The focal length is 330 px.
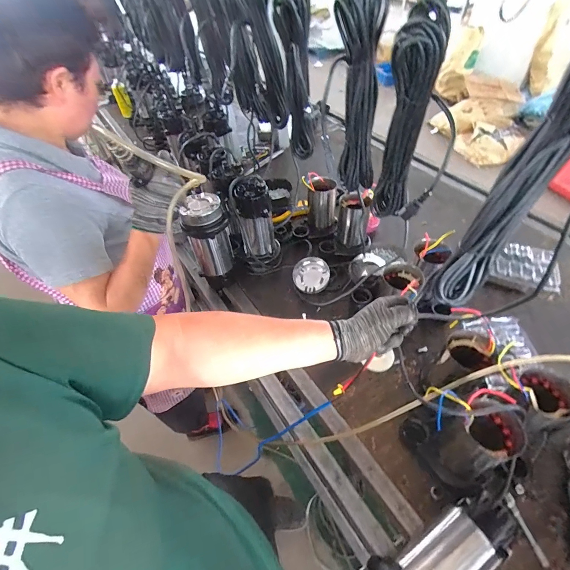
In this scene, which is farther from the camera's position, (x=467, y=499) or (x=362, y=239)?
(x=362, y=239)

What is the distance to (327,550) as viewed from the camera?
1.17 meters

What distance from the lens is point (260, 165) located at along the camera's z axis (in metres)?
1.41

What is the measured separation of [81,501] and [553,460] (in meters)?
0.82

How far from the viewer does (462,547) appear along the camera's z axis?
508 millimetres

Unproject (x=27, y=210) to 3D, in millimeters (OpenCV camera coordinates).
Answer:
(-418, -121, 531)

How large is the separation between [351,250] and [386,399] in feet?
1.45

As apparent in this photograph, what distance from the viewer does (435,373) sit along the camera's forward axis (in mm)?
736

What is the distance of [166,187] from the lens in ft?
1.86

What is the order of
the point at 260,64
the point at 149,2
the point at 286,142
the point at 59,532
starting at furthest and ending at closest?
the point at 286,142 > the point at 149,2 > the point at 260,64 > the point at 59,532

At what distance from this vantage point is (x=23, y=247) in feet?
1.81

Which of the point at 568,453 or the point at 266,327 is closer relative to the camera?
the point at 266,327

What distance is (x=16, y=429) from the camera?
0.18 m

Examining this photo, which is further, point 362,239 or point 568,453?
point 362,239

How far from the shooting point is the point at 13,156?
557 mm

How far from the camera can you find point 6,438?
0.575 ft

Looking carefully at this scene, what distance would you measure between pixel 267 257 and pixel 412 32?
0.61 metres

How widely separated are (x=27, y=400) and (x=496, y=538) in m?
0.65

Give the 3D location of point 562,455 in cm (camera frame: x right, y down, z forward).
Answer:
(54.6, 33.5, 64.4)

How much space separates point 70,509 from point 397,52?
0.58m

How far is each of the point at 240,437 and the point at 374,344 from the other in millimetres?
1167

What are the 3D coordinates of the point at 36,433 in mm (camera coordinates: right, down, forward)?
(-142, 86, 188)

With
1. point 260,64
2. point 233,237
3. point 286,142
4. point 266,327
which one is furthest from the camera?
point 286,142
